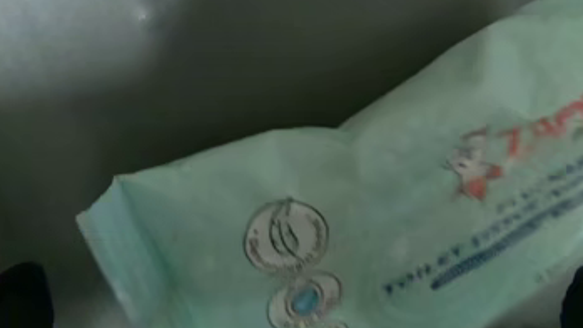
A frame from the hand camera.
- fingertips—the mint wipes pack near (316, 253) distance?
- 0.9 centimetres.
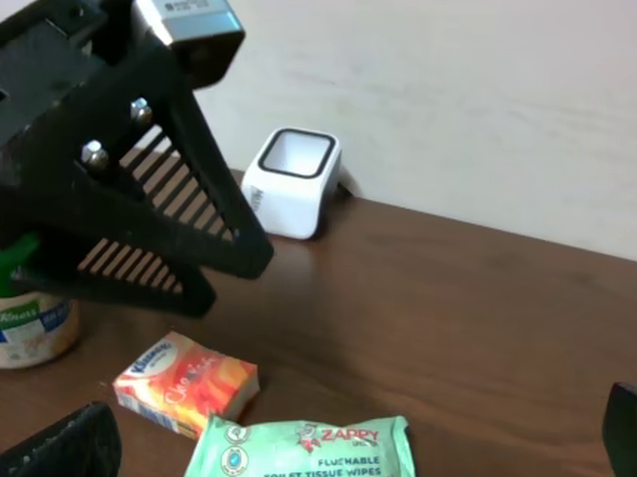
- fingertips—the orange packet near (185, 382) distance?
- 21.8 centimetres.
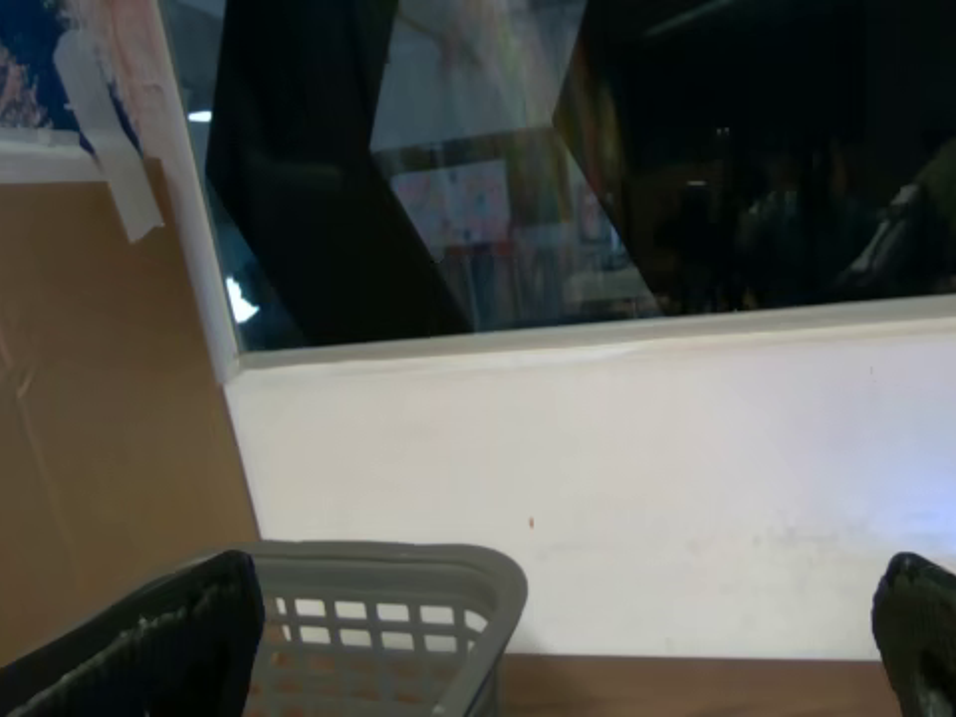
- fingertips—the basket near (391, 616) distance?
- 41.2 centimetres.
